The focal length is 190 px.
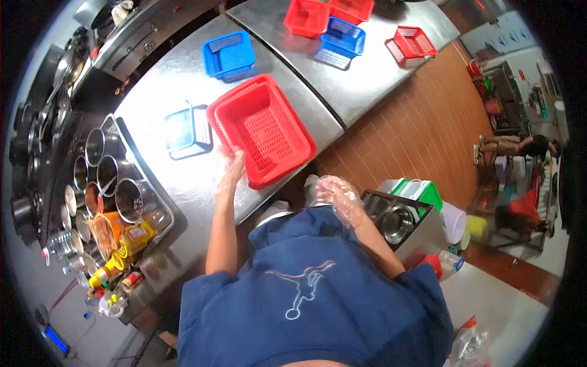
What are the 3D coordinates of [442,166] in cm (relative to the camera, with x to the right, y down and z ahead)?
(188.1, -26.1, 172.6)

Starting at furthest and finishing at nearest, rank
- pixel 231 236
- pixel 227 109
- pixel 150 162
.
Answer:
pixel 150 162 > pixel 227 109 > pixel 231 236

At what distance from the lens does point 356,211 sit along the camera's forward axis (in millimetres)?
443

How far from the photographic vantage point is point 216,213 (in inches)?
16.60

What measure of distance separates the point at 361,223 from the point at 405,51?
0.871 m

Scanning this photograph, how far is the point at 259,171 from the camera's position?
1.878 feet

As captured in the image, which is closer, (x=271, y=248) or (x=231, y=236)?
(x=271, y=248)

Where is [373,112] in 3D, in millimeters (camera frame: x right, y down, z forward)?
(790, -705, 1543)

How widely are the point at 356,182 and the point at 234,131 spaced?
1.213 meters

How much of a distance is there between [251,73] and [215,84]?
0.135 m

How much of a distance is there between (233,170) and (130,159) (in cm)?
53.1

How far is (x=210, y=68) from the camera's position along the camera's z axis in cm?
52.7

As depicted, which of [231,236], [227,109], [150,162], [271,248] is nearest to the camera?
[271,248]

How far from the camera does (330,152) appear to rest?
1483 millimetres

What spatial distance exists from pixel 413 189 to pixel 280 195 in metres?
0.967

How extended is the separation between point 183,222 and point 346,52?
36.27 inches

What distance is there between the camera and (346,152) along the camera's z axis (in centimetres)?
153.4

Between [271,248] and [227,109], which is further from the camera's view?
[227,109]

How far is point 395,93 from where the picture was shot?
1.577 metres

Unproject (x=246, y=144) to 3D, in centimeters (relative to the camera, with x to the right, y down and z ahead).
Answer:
(-13.7, -13.3, 57.0)

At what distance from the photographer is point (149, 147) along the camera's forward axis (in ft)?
1.870

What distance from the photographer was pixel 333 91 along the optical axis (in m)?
0.637
